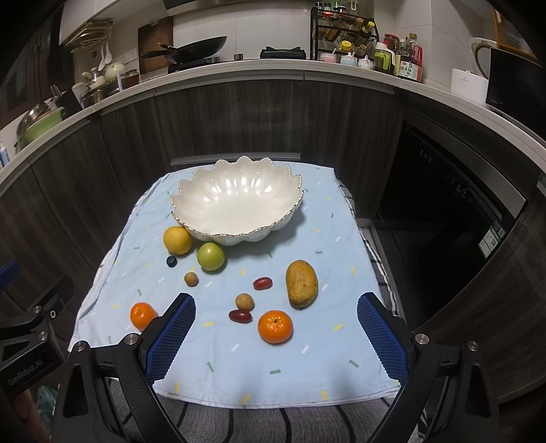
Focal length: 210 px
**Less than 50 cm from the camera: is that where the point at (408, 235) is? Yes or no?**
no

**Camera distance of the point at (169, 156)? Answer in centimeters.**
80.5 cm

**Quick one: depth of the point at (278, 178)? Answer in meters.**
0.496 m

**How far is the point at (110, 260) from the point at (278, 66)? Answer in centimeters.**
74.4 cm

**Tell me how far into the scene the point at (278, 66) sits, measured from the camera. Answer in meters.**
0.534 m

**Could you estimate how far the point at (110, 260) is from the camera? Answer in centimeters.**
35.7 cm

